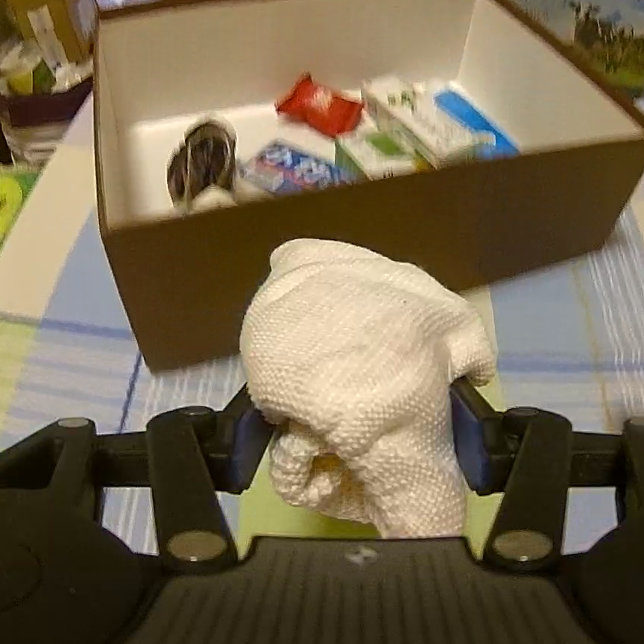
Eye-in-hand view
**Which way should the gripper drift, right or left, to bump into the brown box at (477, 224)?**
Right.

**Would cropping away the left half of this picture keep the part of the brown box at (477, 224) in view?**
Yes.

